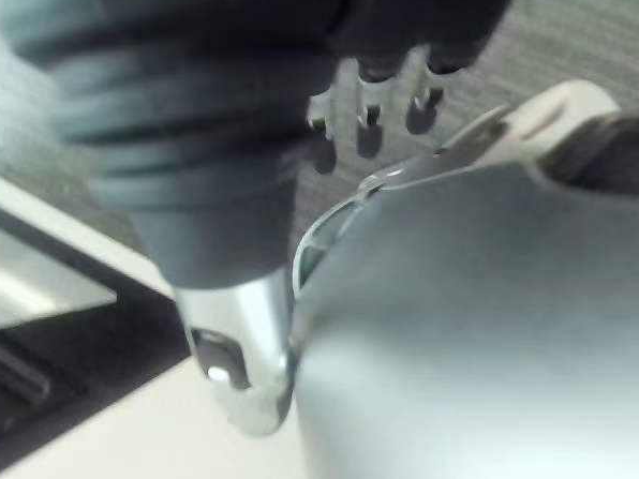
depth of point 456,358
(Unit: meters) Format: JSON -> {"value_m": 0.071}
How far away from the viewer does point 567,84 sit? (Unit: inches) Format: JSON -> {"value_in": 22.1}
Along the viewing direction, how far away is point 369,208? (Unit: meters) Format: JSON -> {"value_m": 0.135}
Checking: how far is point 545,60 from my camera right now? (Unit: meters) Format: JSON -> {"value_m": 0.565}
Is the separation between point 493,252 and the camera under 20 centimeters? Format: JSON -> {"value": true}
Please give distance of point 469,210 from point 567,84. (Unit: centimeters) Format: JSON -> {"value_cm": 63.0}
